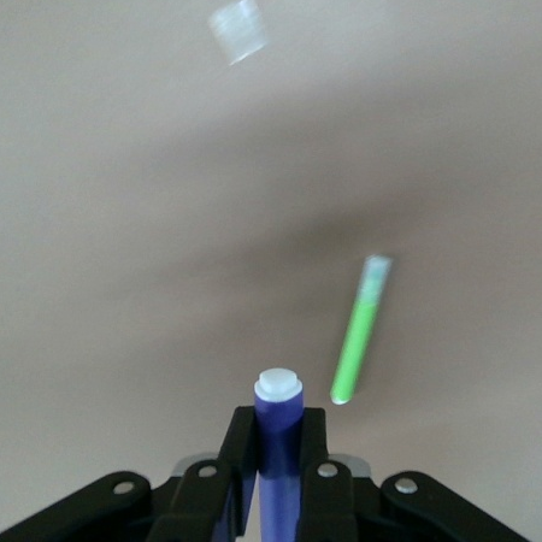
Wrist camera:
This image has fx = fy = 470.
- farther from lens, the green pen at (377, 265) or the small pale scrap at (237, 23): green pen
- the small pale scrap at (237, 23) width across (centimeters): 3
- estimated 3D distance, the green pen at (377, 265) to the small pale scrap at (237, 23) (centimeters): 18
